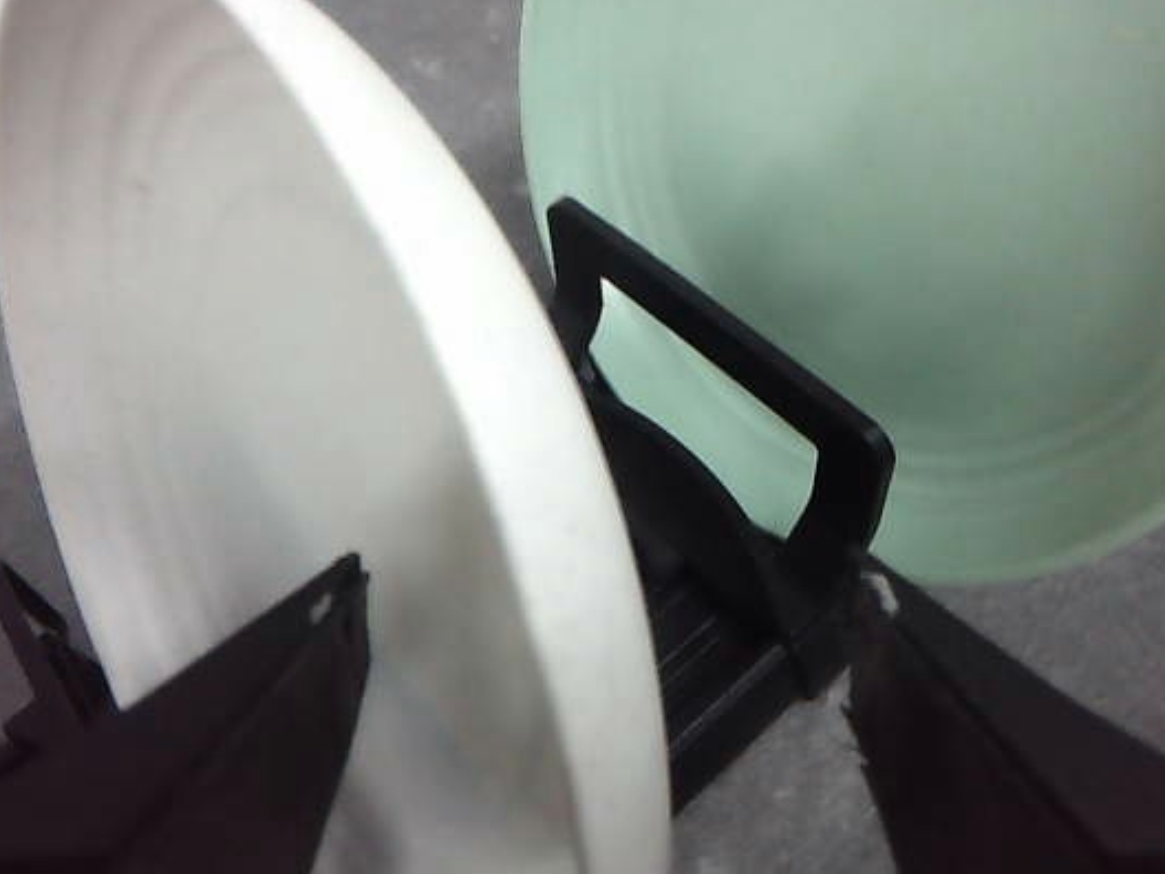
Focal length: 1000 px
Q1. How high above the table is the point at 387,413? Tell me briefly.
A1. It's 119mm up.

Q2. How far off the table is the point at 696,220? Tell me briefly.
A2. Its height is 54mm.

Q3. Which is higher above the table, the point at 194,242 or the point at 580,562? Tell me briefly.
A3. It's the point at 580,562.

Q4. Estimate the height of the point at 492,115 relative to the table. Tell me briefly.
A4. Its height is 0mm.

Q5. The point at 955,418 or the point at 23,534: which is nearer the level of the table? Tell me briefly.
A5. The point at 23,534 is lower.

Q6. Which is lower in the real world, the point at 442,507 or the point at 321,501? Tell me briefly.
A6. It's the point at 321,501.

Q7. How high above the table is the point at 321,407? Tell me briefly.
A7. It's 108mm up.

